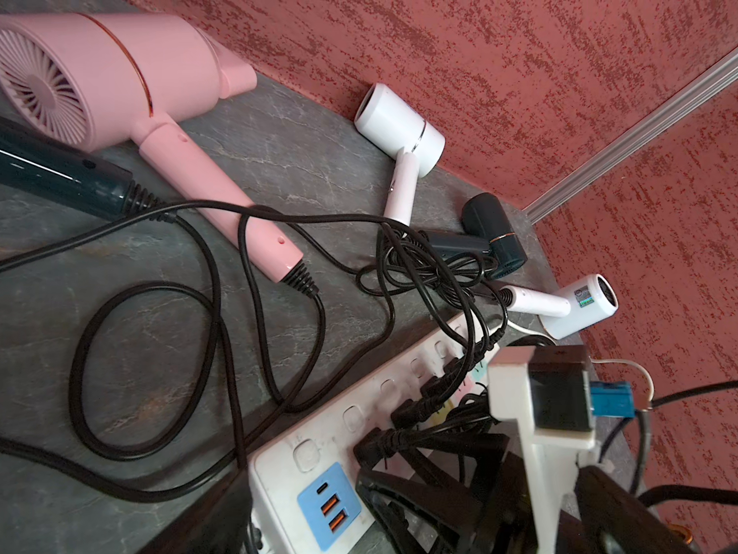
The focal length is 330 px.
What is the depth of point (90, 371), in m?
0.183
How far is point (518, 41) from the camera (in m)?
0.458
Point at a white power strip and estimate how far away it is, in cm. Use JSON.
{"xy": [312, 518], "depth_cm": 19.8}
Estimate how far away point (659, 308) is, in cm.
66.1
